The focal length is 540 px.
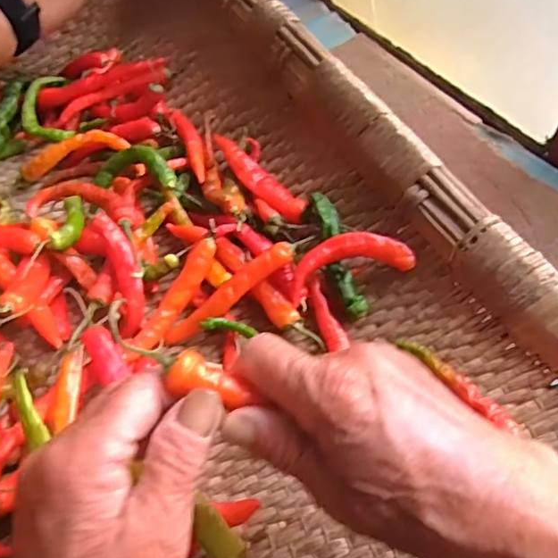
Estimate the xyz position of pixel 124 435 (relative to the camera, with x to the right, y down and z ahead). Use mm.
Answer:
(-56, 56, 194)

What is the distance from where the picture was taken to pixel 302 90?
39.5 cm

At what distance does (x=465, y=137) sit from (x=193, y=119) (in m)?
0.875

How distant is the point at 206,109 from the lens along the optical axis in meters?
0.467

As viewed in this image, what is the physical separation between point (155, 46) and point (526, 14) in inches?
35.32

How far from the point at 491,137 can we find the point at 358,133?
95.2cm

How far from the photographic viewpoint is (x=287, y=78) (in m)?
0.404

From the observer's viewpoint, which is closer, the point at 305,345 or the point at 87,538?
the point at 87,538

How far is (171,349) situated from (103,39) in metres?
0.380

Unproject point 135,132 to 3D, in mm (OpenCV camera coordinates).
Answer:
(-117, -119, 438)

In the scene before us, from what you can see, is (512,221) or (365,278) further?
(512,221)

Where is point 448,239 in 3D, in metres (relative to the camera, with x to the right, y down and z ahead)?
(0.101, -0.023, 0.319)

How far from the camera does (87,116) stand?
1.605 ft

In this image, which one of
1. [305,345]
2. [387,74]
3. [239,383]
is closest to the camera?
[239,383]

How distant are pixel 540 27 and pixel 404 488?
45.70 inches

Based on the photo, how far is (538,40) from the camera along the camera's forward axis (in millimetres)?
1088

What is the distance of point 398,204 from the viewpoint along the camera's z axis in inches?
13.54

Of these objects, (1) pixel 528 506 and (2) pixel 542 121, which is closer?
(1) pixel 528 506

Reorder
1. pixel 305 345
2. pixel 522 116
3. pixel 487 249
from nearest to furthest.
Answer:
pixel 487 249, pixel 305 345, pixel 522 116

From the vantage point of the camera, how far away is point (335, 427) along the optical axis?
0.623 ft

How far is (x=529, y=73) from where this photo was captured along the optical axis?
113.5cm

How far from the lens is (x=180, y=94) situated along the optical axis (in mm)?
487

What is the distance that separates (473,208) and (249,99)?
209mm
